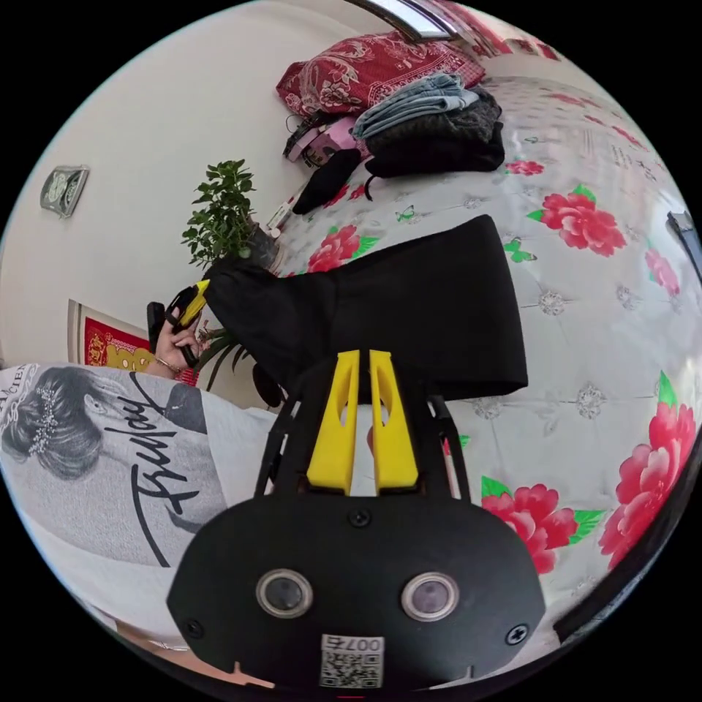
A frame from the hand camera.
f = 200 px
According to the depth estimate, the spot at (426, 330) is 30 centimeters from the camera.
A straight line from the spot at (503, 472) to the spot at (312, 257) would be 79 centimeters long.
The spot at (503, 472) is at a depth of 19 centimeters.
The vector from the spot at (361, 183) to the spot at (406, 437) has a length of 96 centimeters.
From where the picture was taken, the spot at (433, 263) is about 32 centimeters away.
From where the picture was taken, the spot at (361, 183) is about 66 centimeters away.
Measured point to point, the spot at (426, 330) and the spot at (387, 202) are 48 centimeters apart.
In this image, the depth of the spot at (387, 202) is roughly 51 centimeters.
